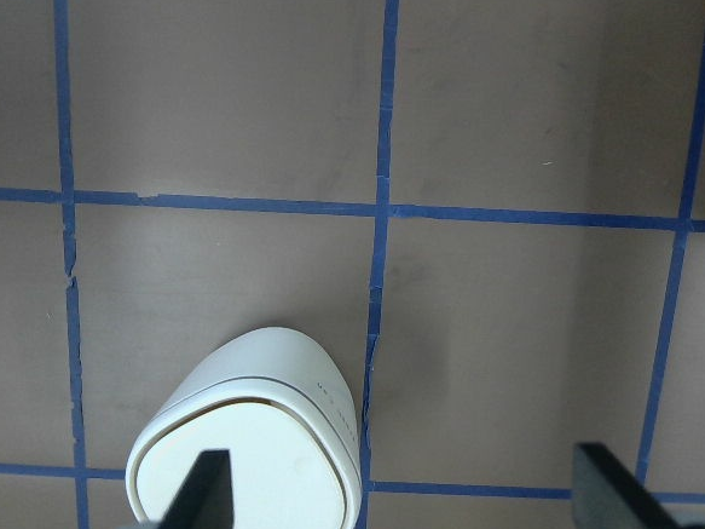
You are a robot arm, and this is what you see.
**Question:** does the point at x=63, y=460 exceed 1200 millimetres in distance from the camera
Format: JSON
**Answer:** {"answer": false}

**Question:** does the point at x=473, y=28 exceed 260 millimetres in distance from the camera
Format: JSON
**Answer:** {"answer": true}

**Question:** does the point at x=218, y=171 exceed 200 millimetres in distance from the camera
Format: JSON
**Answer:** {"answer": true}

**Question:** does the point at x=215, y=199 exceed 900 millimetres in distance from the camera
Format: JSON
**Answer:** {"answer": false}

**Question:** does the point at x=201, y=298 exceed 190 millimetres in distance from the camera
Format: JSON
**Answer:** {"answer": true}

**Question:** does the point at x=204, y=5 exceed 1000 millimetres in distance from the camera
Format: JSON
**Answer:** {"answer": false}

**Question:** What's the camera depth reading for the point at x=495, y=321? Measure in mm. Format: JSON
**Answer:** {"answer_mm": 449}

